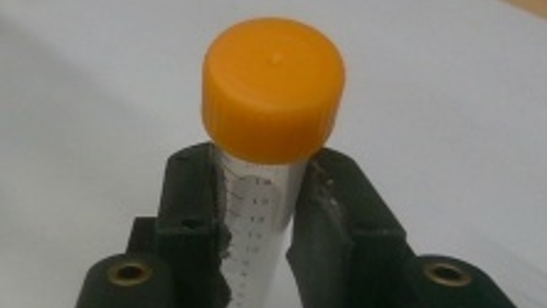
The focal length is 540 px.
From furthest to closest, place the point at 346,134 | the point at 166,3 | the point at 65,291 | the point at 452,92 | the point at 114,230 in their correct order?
the point at 166,3 > the point at 452,92 > the point at 346,134 > the point at 114,230 > the point at 65,291

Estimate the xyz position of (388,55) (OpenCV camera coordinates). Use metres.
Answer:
(0.071, -0.062, 0.352)

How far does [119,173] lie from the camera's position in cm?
26.7

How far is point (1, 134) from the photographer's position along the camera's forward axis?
0.273 meters

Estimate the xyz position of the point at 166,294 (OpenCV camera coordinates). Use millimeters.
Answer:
(-13, 17, 65)

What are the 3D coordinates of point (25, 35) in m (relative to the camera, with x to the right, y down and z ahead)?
(-0.158, -0.076, 0.326)

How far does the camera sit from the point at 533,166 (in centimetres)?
30.5

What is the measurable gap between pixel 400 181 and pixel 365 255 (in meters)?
0.218

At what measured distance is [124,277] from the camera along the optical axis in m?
0.069

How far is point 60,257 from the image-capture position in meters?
0.233

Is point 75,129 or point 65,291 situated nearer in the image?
point 65,291

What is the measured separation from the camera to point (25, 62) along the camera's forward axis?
0.311 m

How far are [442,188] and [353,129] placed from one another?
0.056 m

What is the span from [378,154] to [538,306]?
0.334 feet

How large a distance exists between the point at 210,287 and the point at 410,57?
30.3 cm

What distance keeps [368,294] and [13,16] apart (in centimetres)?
33.9

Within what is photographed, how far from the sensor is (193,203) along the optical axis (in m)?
0.081

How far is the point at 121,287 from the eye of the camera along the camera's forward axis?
0.065 m

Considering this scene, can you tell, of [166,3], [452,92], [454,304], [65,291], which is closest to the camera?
[454,304]

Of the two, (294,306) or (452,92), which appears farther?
(452,92)

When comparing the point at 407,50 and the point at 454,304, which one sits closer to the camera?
the point at 454,304

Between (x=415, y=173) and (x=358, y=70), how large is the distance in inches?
3.22

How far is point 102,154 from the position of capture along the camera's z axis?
0.274 m
